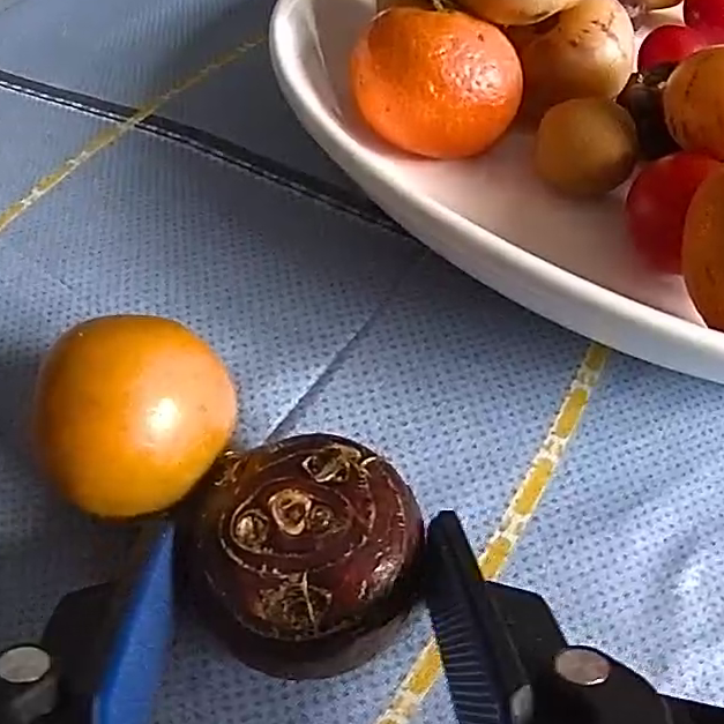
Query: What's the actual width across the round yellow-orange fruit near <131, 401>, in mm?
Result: Close to 36 millimeters.
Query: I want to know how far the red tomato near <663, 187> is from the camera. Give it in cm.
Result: Roughly 14.7 centimeters from the viewpoint.
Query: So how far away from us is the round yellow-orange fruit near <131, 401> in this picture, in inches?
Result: The depth is 4.4 inches.
